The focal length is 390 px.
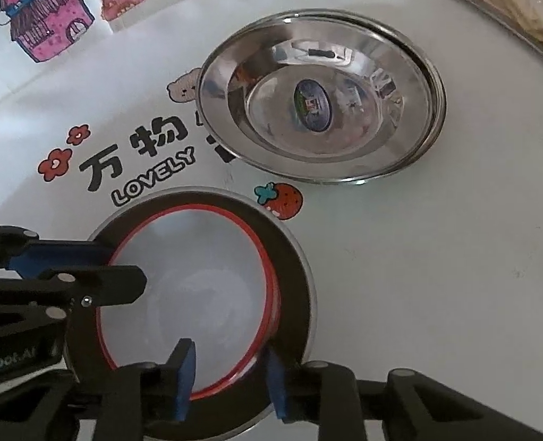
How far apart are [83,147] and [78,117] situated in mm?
37

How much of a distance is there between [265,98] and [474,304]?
0.197 meters

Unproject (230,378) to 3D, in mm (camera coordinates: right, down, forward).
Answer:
(-14, 56, 132)

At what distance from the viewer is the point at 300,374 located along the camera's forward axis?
0.099m

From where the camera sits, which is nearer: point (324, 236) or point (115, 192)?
point (324, 236)

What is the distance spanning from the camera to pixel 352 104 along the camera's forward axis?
10.71 inches

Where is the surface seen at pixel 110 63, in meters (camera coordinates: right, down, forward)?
(-0.147, -0.152, 0.329)

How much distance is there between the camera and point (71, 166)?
28.1cm

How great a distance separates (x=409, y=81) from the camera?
0.846 feet

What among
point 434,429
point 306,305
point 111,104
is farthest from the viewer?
point 111,104

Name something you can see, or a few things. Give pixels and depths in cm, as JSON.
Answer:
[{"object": "steel dish", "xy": [322, 95], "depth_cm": 27.8}, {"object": "tabletop", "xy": [463, 283], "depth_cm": 22.1}, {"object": "red-rimmed bowl", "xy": [193, 303], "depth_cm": 16.0}, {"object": "dark plate", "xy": [297, 289], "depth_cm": 15.1}]

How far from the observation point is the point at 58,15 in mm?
301

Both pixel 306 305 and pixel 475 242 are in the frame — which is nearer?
pixel 306 305

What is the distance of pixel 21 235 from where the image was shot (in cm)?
15.2

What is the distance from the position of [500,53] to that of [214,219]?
1.053ft

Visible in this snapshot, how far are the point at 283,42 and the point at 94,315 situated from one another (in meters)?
0.238

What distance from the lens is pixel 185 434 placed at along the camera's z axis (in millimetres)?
129

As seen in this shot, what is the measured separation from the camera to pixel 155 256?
0.170m
